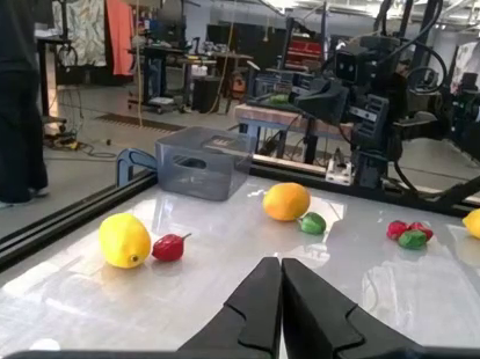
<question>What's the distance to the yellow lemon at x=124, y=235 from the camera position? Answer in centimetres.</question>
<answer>It's roughly 38.3 cm from the lens.</answer>
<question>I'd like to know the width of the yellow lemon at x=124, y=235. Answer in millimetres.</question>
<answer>Looks like 49 mm.</answer>
